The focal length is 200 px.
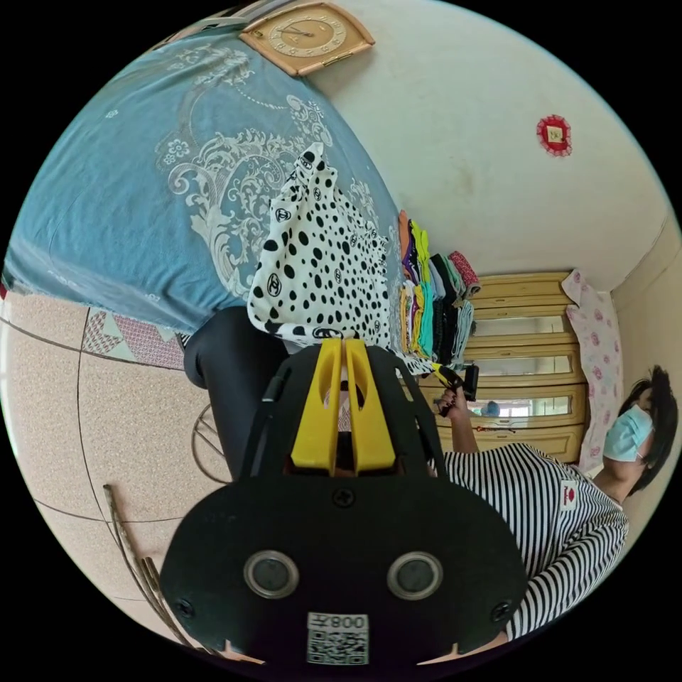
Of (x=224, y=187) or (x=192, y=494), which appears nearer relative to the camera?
(x=224, y=187)

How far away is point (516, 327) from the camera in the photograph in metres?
1.80

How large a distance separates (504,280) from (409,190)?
1.70m

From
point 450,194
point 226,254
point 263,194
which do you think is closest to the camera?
point 226,254

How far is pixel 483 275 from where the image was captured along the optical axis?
2095mm

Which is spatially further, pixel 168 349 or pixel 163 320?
pixel 168 349

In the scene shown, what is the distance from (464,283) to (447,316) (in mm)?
408

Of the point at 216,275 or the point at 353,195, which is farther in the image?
the point at 353,195

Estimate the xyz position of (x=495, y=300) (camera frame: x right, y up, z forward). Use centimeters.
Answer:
(182.2, 55.7, 193.3)

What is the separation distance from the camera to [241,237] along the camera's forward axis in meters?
0.32

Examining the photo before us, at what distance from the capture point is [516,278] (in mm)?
1813

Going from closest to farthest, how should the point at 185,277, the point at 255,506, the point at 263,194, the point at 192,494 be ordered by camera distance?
the point at 255,506, the point at 185,277, the point at 263,194, the point at 192,494

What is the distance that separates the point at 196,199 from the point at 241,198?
0.338 ft

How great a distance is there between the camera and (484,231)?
1.40m

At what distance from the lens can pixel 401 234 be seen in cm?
132.7

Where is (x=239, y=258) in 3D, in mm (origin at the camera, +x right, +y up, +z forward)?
(-186, 162, 315)

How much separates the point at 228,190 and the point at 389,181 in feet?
4.37

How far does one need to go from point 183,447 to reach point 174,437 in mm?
67

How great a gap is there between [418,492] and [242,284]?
0.38m

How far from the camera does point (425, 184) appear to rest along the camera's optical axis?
3.573 feet

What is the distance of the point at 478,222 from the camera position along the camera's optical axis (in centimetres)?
132.0

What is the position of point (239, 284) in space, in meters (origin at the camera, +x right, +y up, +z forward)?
(-0.182, 0.112, 0.319)

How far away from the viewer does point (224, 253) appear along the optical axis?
0.943 feet
